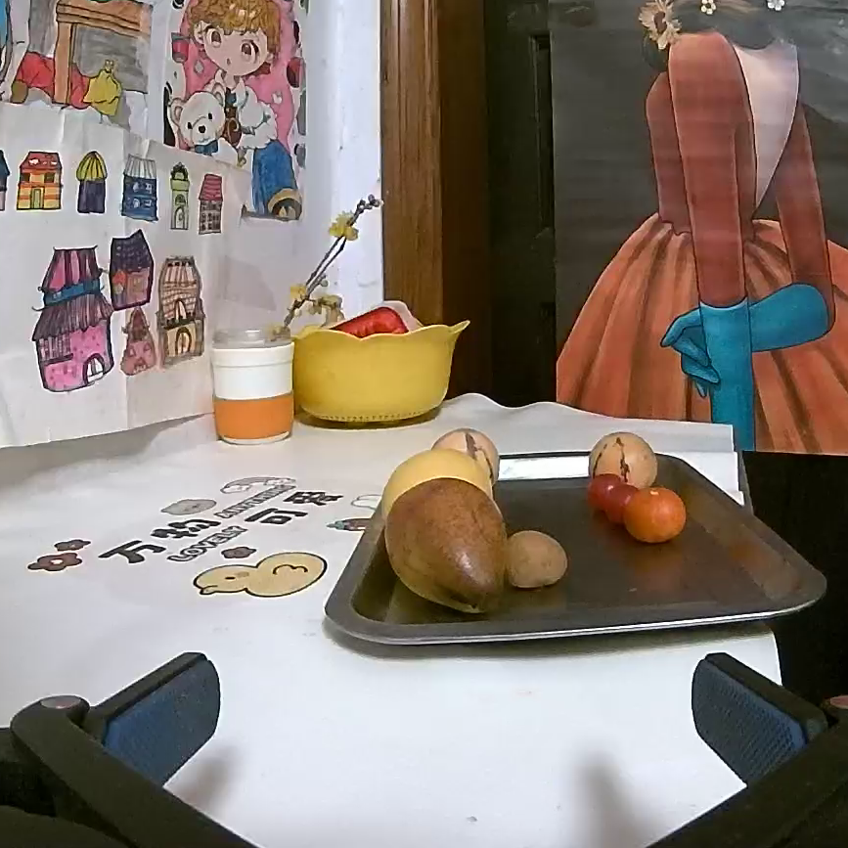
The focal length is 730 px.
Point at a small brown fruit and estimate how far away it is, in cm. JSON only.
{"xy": [623, 456], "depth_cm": 45.9}
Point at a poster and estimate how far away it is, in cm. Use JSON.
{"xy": [80, 284], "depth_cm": 50.3}
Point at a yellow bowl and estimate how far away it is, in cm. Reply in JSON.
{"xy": [379, 377], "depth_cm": 72.0}
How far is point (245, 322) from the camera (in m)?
0.742
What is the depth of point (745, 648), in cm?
25.7
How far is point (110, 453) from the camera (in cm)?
56.7
